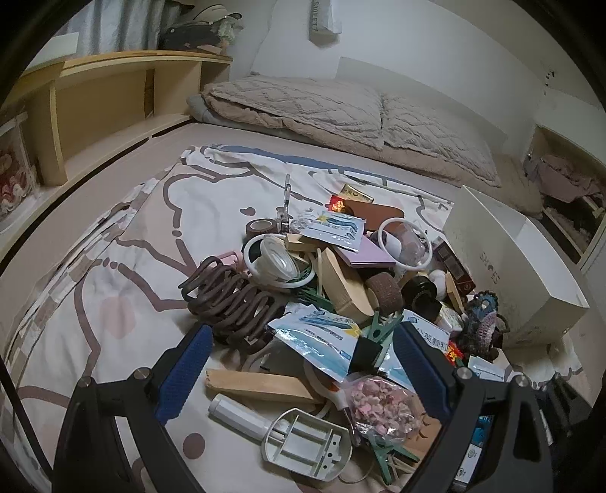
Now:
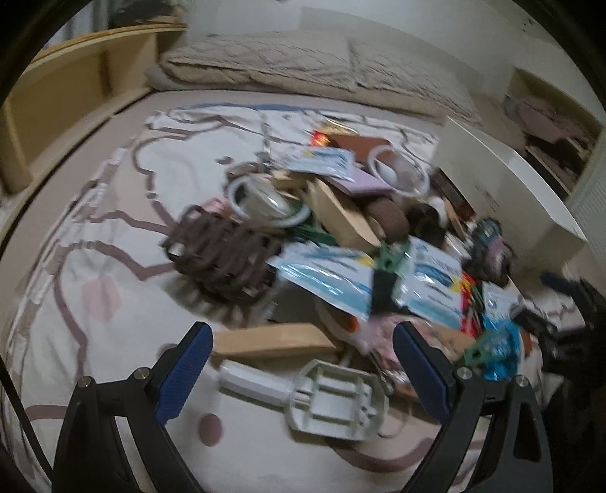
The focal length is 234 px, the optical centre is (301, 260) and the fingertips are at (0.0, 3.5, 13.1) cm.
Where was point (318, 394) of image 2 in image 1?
[290, 435]
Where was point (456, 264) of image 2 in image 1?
[444, 337]
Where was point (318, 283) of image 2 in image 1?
[306, 347]
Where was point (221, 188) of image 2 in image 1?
[240, 239]
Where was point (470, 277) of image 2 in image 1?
[458, 349]
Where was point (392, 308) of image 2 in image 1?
[373, 373]
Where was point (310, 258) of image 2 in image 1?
[304, 323]
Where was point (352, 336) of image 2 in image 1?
[332, 394]
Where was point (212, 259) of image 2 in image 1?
[222, 308]
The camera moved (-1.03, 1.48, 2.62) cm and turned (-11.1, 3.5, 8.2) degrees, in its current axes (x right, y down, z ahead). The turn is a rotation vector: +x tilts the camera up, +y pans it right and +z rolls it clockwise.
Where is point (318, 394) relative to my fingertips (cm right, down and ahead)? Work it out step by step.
Same point in image 1: (290, 435)
Lens distortion: too large to triangulate
Depth ≈ 12.9 cm
Right of the camera ≈ 1.1 cm
Down from the camera ≈ 8.4 cm
Offset = (right, down, depth) − fingertips = (1.1, 8.4, 12.9) − (0.0, 3.5, 13.1) = (1.1, 4.9, -0.2) cm
Between the fingers? no
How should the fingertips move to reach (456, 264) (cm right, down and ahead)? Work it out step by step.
Same point in image 1: (444, 337)
Lens distortion: large, but it has little effect on this depth
Without the rotation = (444, 337) rotated by (11.1, -3.5, -8.2) degrees = (426, 269)
Shift in x = 426 − 456 = -30 px
Pixels from centre = 426 − 301 = 125 px
Depth = (focal length × move right − pixels from centre × move ahead) / shift = (234 × (-1.03) − 125 × 2.62) / (-30) = (-241.02 − 327.5) / (-30) = -568.52 / (-30) = 19.0 cm
Right of the camera ≈ 15.1 cm
Down from the camera ≈ 0.4 cm
Offset = (right, down, depth) − fingertips = (15.1, 0.4, 19.0) − (0.0, 3.5, 13.1) = (15.1, -3.1, 5.9) cm
Between the fingers? no
